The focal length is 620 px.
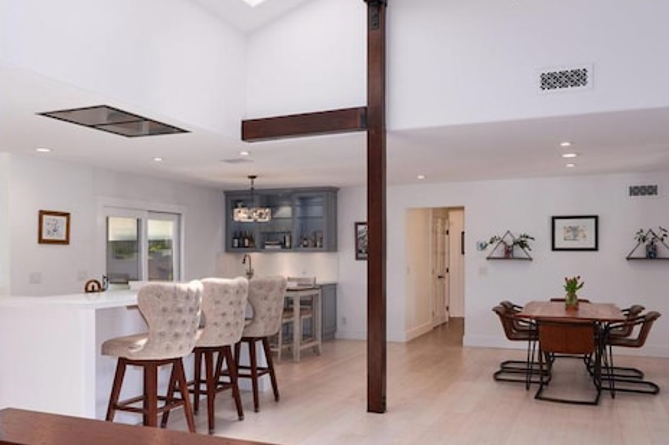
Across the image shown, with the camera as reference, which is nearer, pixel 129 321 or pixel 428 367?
pixel 129 321

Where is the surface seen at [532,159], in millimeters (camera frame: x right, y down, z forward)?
(2115, -677, 6776)

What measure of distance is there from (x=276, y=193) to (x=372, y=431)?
5.61 metres

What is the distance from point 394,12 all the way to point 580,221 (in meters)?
4.48

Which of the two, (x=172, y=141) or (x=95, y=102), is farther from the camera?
(x=172, y=141)

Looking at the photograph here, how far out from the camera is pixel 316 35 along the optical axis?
5.39 meters

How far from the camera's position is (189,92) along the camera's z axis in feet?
15.4

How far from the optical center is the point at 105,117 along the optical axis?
4.42 m

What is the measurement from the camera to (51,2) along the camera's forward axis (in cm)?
341

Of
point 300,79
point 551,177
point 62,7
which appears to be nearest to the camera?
point 62,7

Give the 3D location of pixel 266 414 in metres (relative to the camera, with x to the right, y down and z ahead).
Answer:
(-0.55, 1.54, 4.92)

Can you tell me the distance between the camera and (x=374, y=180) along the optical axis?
4930 mm

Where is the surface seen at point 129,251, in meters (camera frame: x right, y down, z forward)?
(-2.55, 0.36, 7.55)

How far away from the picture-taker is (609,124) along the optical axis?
4.97m

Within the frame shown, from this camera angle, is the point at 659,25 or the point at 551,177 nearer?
the point at 659,25

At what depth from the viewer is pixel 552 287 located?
27.5ft

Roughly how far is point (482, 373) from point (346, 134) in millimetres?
3120

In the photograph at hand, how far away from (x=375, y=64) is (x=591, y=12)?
1.59m

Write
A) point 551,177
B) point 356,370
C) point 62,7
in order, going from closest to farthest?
1. point 62,7
2. point 356,370
3. point 551,177

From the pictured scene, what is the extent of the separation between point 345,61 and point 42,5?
2.58 m

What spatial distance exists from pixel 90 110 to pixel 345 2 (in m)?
2.37

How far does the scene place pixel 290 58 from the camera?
5.41 meters

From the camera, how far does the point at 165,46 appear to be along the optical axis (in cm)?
442
